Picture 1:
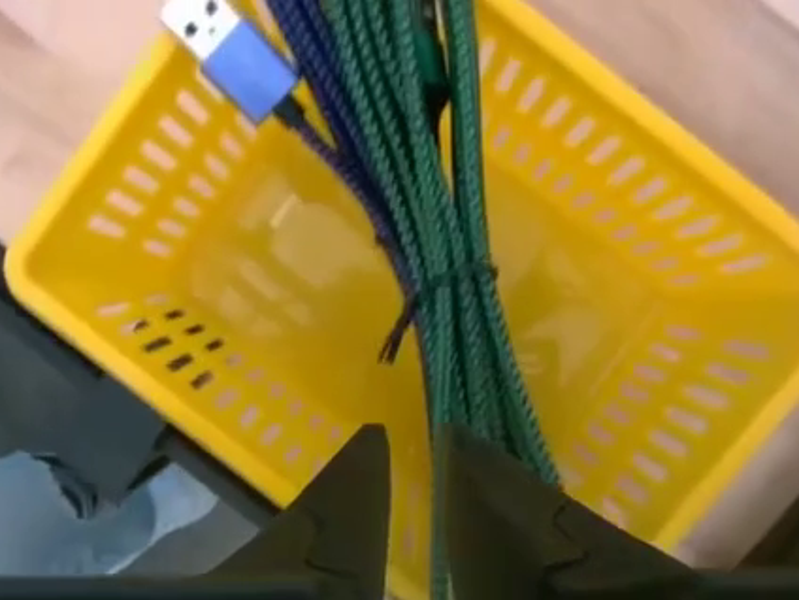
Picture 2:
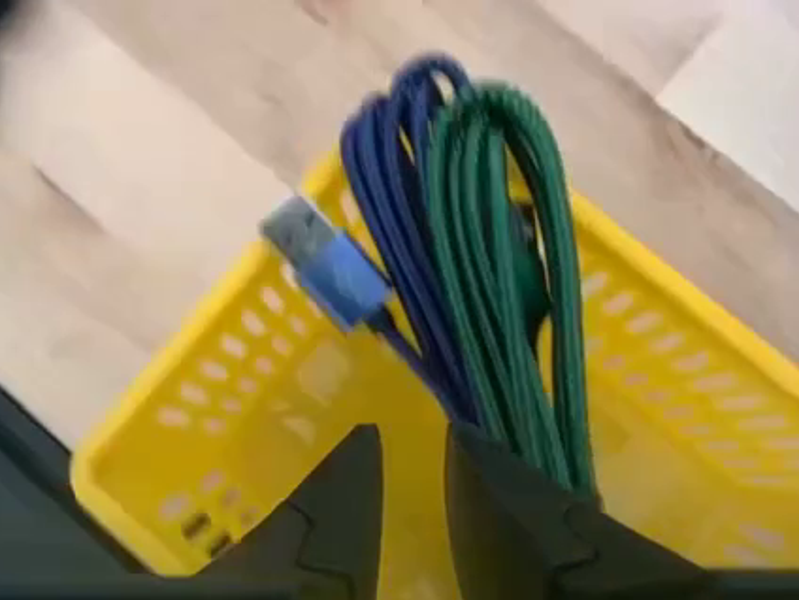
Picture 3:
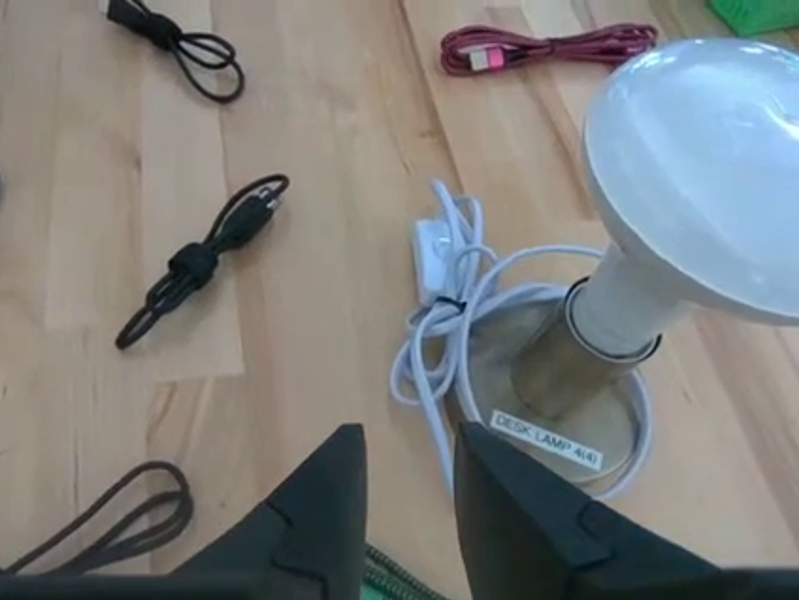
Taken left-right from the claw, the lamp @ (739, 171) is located 86mm right.
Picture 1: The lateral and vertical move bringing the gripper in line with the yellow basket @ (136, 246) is 69mm left and 23mm up.
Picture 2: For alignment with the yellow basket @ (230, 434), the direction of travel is left.
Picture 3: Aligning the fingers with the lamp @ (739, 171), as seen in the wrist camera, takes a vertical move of 43mm up.
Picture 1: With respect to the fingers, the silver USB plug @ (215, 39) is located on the left.
